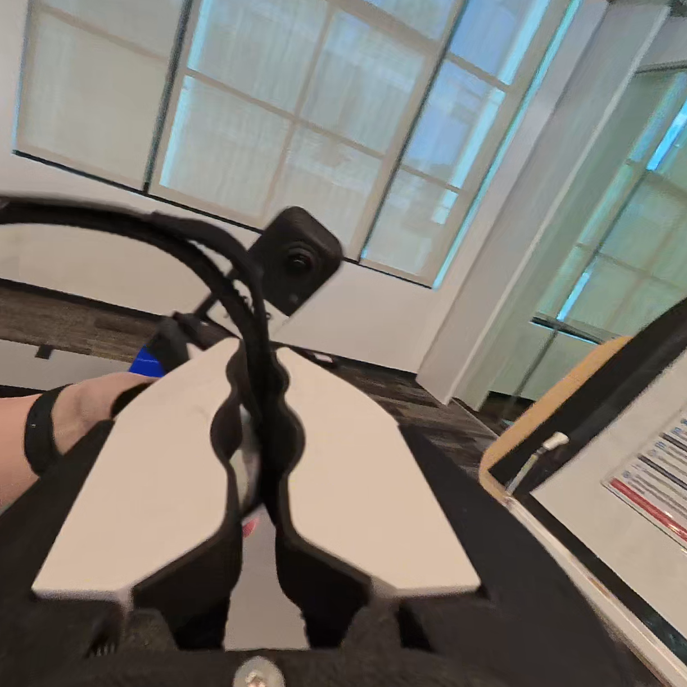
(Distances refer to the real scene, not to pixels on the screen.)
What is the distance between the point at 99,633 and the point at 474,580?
2.07 inches

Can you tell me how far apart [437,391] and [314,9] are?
2.658 metres

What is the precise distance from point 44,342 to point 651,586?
7.865 ft

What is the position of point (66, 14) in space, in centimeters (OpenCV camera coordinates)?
(-140.0, -163.6, 216.3)

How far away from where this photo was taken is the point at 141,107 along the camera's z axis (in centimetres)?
245.4

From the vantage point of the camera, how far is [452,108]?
3.282 metres

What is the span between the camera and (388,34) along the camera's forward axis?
291.5 cm

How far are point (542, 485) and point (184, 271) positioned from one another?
270.1 centimetres

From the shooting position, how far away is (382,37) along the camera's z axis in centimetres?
290.9

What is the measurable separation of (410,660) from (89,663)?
3.7cm

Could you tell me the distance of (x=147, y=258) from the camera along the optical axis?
269.5 centimetres

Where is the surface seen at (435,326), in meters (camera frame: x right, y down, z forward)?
(0.691, -0.107, 3.887)

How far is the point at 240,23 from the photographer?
100.20 inches

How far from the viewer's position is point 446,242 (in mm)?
3683

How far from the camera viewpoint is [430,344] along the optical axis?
3.938 metres

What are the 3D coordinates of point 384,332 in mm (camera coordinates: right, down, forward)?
(278, -62, 3688)

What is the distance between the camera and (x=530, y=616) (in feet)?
0.210
